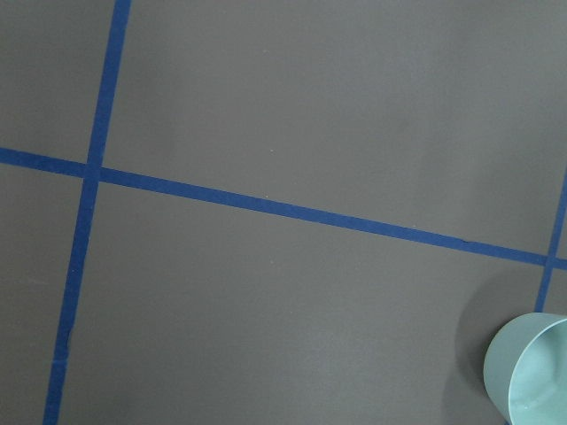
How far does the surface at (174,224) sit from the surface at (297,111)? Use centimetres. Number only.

12.4

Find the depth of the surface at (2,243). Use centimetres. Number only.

27.5

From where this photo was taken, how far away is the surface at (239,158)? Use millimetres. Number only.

305

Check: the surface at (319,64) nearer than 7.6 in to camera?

no

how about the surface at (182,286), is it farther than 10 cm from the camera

yes

